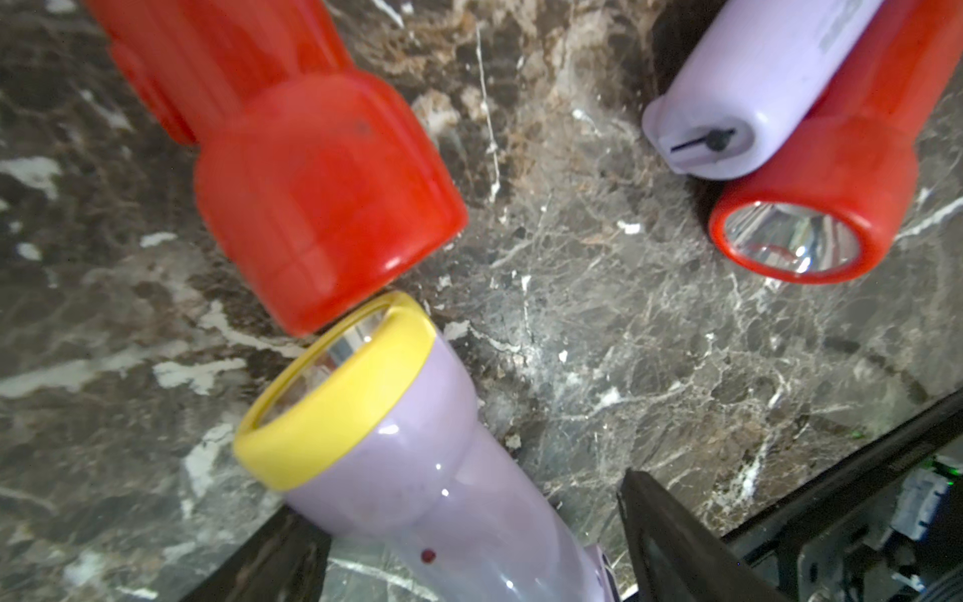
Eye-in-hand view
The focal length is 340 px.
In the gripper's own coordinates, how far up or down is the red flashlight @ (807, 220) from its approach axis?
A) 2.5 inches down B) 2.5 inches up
B) 2.5 inches up
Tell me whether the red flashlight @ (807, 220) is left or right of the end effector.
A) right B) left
A) right
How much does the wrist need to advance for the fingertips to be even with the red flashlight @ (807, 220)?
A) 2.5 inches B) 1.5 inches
B) 1.5 inches
